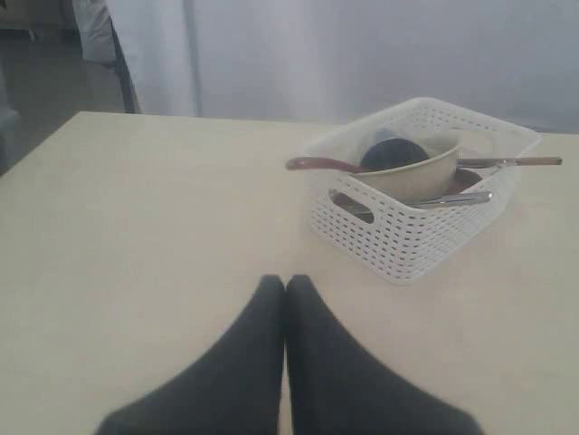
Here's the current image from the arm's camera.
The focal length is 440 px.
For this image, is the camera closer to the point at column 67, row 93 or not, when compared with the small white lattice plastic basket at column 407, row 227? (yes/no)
No
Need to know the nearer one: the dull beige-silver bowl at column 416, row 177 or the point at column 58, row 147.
I'd say the dull beige-silver bowl at column 416, row 177.
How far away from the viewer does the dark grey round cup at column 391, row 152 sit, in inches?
The depth is 15.9 in.
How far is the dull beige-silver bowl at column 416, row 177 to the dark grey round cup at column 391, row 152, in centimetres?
Roughly 4.3 cm in a straight line.
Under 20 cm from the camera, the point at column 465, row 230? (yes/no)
No
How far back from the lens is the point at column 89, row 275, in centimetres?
I'd estimate 40.8 cm.
